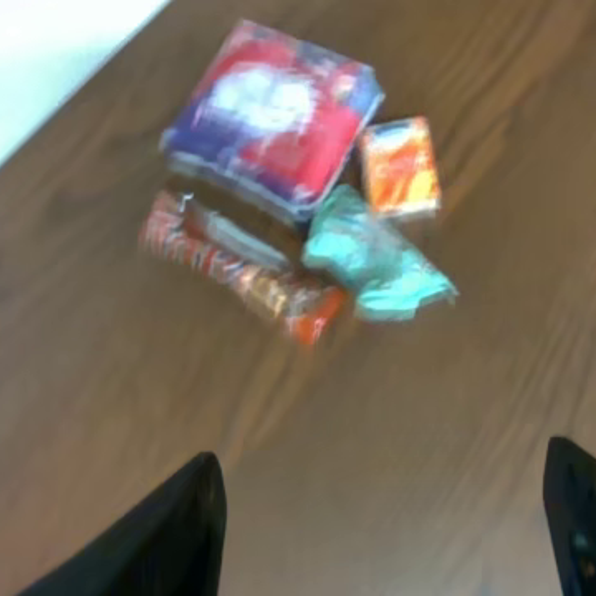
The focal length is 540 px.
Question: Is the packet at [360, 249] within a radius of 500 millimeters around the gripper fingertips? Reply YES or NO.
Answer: YES.

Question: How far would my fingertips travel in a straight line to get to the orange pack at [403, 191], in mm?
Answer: My estimate: 343 millimeters.

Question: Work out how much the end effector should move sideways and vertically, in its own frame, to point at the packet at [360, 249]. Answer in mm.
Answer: It's 10 millimeters to the left and 61 millimeters down in the gripper's frame.

